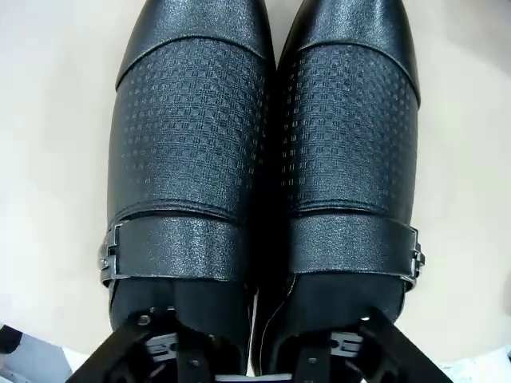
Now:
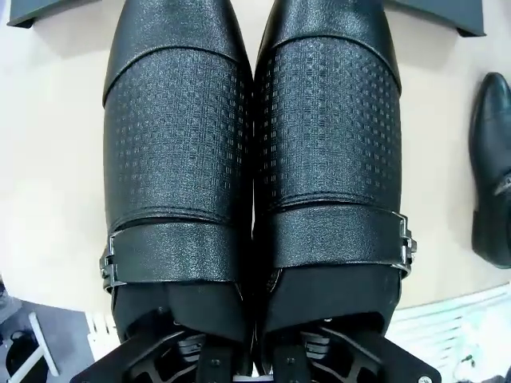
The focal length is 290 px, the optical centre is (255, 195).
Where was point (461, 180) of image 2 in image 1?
out of view
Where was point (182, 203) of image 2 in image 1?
moved
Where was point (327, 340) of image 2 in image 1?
moved
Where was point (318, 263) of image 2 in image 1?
moved
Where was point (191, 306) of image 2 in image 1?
moved
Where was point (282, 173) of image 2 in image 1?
moved
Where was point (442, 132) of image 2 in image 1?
out of view
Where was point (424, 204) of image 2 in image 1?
[492, 267]
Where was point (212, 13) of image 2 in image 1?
moved
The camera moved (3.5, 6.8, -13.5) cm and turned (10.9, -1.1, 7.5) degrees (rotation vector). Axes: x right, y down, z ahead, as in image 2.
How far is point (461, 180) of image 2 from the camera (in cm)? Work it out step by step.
Match in image 1: out of view, so can't triangulate
Depth by eye ≈ 33.0 cm
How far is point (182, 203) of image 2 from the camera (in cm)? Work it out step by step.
Match in image 1: it moved, so can't triangulate
Depth by eye ≈ 9.7 cm
